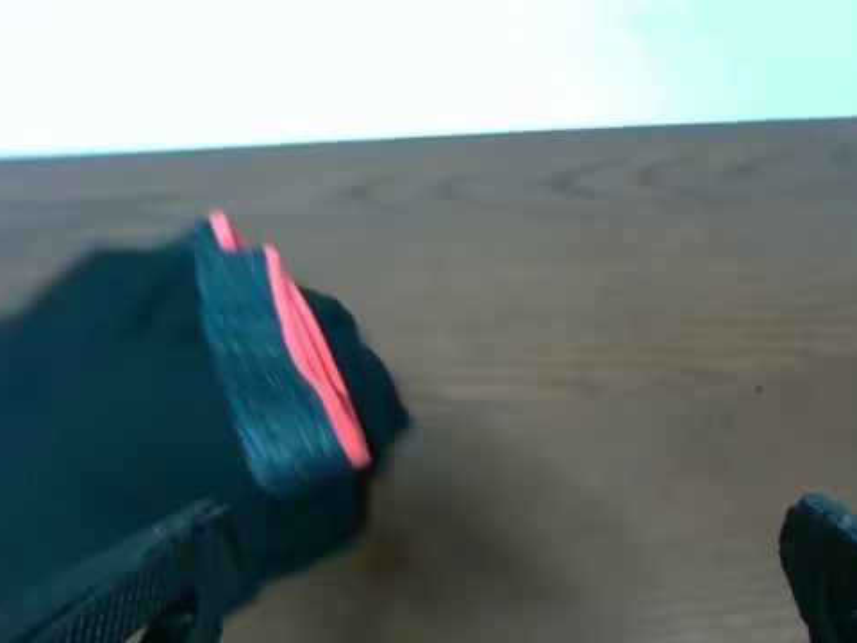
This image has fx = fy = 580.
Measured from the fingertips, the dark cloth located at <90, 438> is 230 mm away.
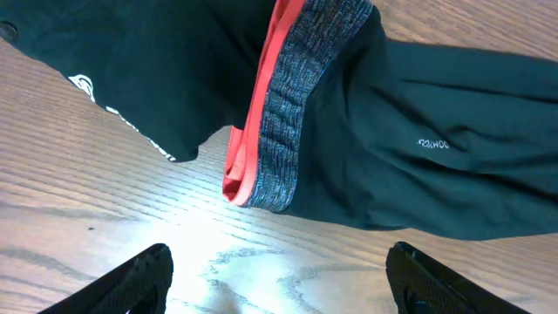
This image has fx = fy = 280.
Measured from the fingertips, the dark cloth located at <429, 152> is 249 mm away.
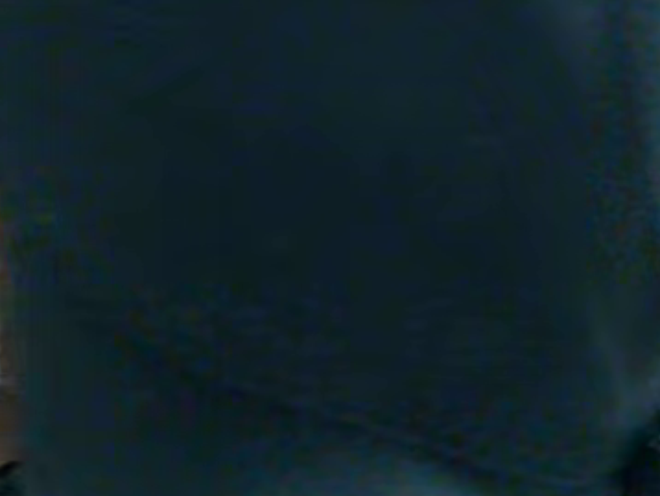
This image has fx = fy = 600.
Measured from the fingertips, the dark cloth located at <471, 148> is 57 mm away.
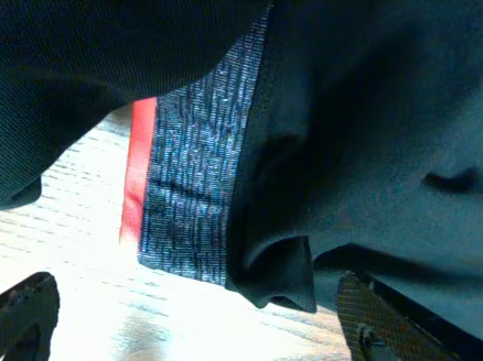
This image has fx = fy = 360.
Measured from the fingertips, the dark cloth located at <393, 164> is 87 mm away.
